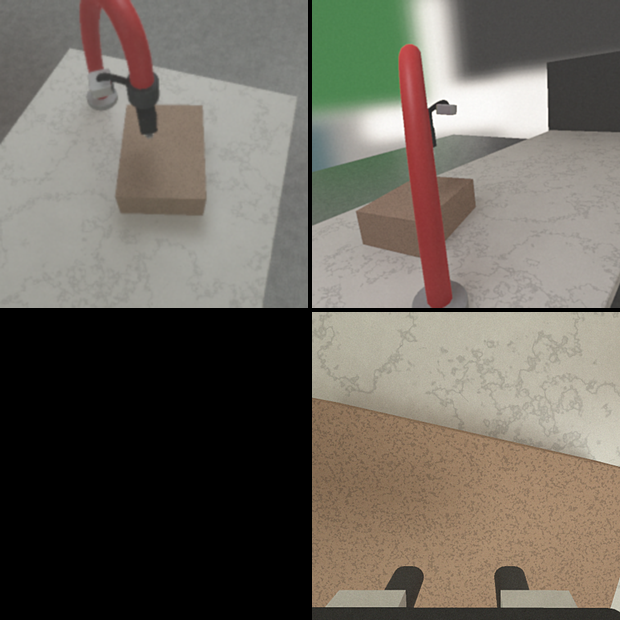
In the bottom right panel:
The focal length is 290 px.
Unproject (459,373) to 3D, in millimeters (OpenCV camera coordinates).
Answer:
(-6, -87, 278)

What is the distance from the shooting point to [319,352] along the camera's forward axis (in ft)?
0.90

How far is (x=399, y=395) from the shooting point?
280 mm

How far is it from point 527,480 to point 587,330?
0.566 ft

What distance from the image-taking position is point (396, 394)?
0.917 feet

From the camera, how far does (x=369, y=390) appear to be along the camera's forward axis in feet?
0.91

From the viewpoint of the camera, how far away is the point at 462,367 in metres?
0.28

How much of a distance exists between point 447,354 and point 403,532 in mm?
169

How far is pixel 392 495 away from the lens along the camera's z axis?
7.91 inches

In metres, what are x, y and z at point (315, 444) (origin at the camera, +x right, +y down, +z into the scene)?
(-0.099, -0.014, 0.195)

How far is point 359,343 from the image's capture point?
0.27 m

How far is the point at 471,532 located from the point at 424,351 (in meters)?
0.17

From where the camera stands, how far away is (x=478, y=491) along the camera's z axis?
0.662 ft

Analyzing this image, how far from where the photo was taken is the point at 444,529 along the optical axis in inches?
8.06

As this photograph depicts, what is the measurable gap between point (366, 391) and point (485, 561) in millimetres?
189

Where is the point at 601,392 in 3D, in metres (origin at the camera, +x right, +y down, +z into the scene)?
(0.132, -0.071, 0.283)
